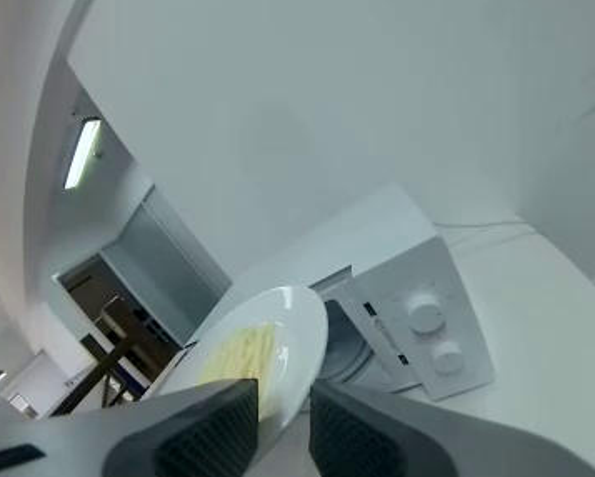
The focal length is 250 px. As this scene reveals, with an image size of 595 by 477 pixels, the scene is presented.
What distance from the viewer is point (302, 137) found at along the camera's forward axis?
2.006ft

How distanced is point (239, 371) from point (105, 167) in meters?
3.973

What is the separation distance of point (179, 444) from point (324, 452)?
6.5cm

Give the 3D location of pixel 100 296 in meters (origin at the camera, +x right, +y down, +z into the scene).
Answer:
(-3.242, 0.897, 3.424)

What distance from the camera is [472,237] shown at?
565 mm

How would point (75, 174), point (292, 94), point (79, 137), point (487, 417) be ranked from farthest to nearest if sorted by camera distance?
point (75, 174), point (79, 137), point (292, 94), point (487, 417)

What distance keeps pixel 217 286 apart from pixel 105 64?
3.344 m

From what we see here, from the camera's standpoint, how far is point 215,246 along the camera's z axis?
849 mm

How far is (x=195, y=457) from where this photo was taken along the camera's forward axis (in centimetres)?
6.0

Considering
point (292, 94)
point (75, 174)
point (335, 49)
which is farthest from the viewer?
point (75, 174)

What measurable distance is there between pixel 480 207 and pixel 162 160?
3.080 feet

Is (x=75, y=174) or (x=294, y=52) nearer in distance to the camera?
(x=294, y=52)

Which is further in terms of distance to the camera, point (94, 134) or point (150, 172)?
point (94, 134)

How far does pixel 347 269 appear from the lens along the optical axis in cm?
28.8

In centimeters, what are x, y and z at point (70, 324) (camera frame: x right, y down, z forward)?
(-332.6, 119.9, 277.8)

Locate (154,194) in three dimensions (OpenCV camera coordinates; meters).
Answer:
(-2.025, -0.657, 3.277)

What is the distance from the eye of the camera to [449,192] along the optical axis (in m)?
0.563

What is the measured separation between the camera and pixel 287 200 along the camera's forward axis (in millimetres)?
694

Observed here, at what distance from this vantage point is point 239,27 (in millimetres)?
530

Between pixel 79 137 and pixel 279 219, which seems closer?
pixel 279 219

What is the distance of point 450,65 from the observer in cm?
45.1

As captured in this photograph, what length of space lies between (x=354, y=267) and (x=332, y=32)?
54.3cm

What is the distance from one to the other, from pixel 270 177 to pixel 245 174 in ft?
0.250
